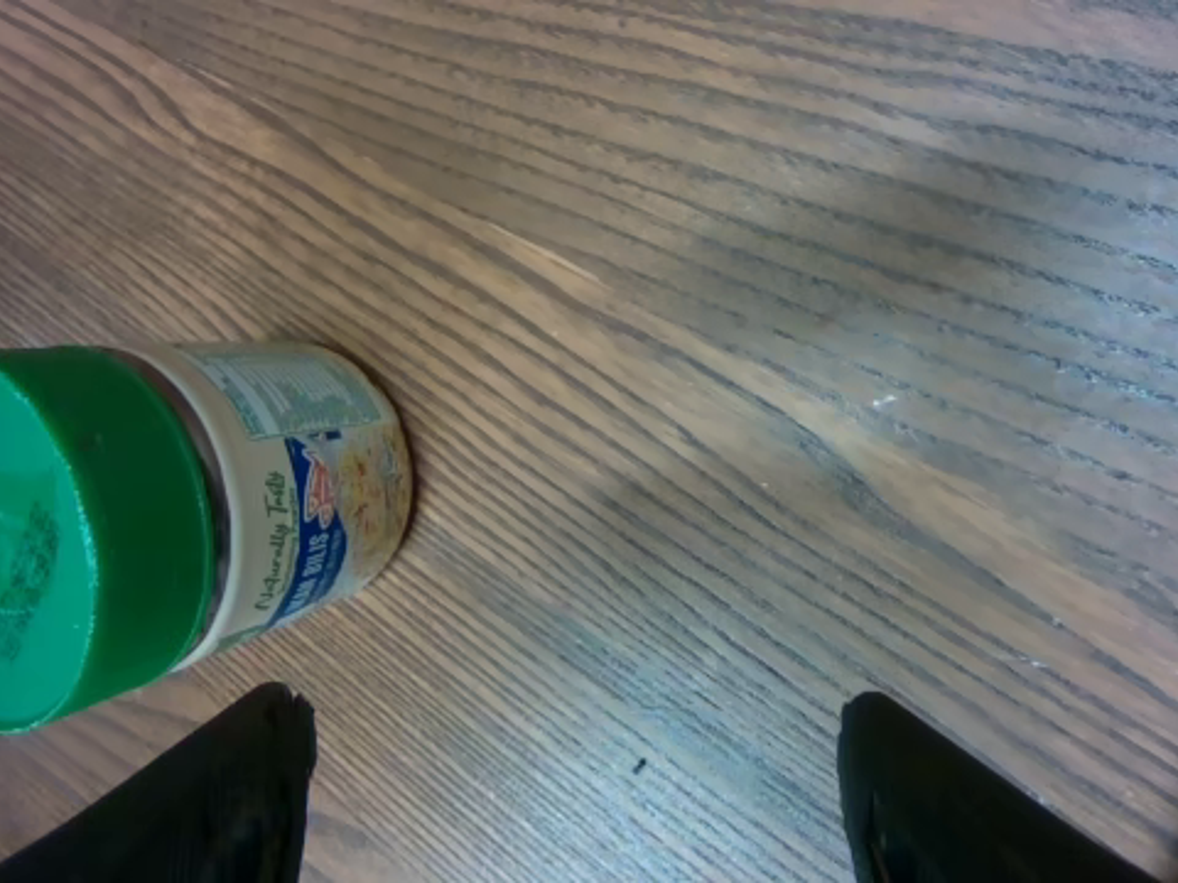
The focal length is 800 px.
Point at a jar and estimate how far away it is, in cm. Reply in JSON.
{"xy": [84, 531], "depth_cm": 12.1}
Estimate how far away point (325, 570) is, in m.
0.170
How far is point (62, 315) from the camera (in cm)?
24.6
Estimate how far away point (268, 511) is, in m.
0.151
